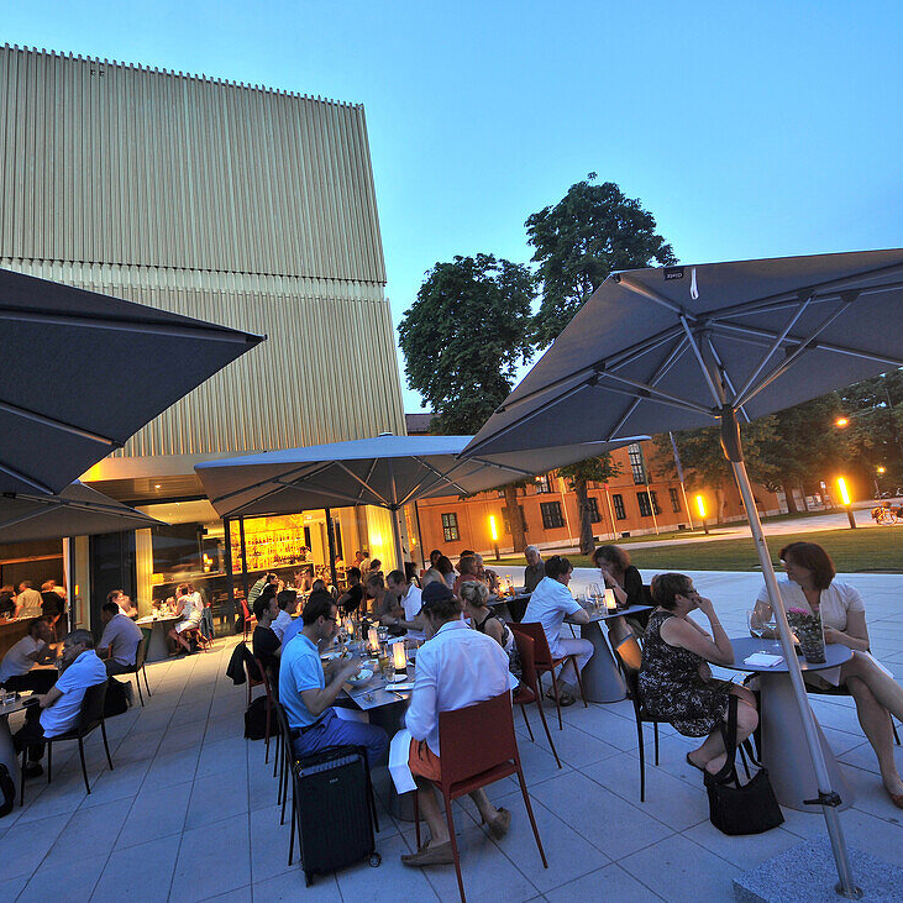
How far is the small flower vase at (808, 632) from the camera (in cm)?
308.6
